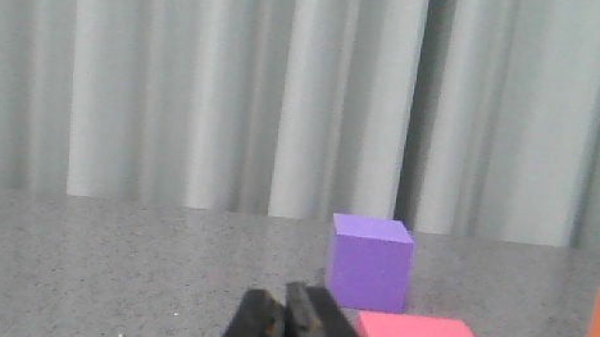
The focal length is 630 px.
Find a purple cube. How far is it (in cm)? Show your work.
Pixel: (372, 247)
Edge pixels: (329, 258), (409, 268)
Span in the image = sqrt((409 - 329)^2 + (268 - 258)^2) = 81 px
Physical span ≈ 6.4 cm
Depth = focal length * physical span / span in the image = 630 * 6.4 / 81 = 49.8 cm
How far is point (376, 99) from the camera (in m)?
0.721
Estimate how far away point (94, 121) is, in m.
0.706
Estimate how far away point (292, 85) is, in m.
0.701
